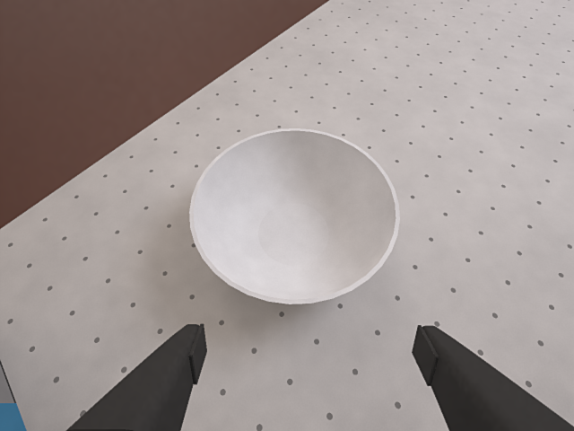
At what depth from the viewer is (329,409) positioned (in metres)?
0.208

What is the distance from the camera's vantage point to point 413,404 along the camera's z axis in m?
0.209

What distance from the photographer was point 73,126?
4.443 ft

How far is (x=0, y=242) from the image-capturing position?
11.01 inches

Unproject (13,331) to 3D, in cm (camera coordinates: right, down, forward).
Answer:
(-21.6, 9.2, 23.8)

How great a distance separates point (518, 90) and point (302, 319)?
1.331 feet

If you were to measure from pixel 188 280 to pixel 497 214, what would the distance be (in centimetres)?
29.4

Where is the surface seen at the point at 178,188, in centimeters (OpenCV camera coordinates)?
(-11.3, -2.8, 31.1)

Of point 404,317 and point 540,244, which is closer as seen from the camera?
point 404,317

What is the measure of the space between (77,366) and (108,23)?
2.256m

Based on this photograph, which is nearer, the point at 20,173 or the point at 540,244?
the point at 540,244

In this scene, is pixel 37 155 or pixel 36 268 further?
pixel 37 155

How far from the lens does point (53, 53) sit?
1.669 m

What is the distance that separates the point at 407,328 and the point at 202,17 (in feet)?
7.149

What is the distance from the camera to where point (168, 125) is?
1.187 ft

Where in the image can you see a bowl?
(294, 215)

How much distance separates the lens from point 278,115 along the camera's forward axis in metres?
0.369

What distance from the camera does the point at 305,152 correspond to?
28.7 cm
